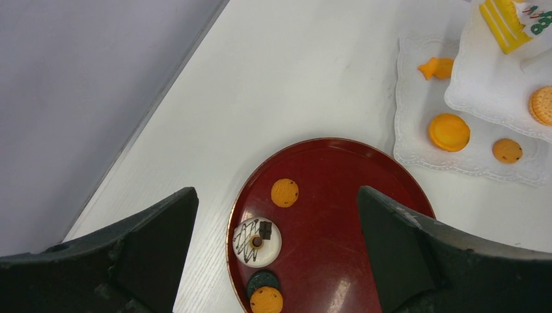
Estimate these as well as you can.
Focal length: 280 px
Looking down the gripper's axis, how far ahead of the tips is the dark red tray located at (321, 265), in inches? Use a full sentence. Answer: Along the gripper's pointing direction, the dark red tray lies ahead of the fingertips by 2.2 inches.
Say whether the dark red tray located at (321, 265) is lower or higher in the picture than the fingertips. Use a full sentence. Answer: In the picture, the dark red tray located at (321, 265) appears lower than the fingertips.
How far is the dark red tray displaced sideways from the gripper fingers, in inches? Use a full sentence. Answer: The arm's lateral step to align the jaws with the dark red tray is 2.4 inches right.
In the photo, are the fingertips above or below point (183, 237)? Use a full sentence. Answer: In the photo, the fingertips are above point (183, 237).
